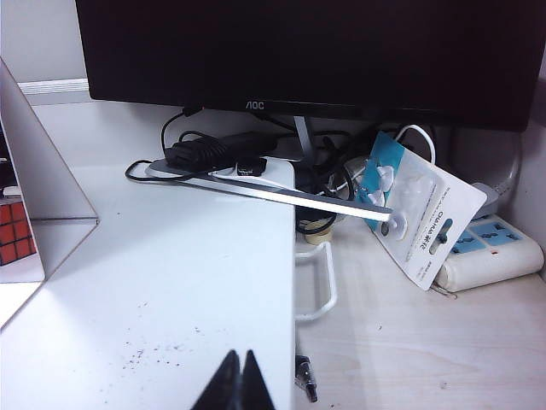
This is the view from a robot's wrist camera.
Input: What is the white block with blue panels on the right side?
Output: A power strip
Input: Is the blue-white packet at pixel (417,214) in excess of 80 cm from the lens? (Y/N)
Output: N
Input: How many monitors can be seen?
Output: Just one
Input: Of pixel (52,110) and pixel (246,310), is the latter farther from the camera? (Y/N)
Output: N
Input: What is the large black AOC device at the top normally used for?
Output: It is used to display images and text from a computer.
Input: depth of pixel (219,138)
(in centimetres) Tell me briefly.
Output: Roughly 53.3 cm.
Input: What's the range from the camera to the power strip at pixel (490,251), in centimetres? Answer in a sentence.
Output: I'd estimate 35.8 cm.
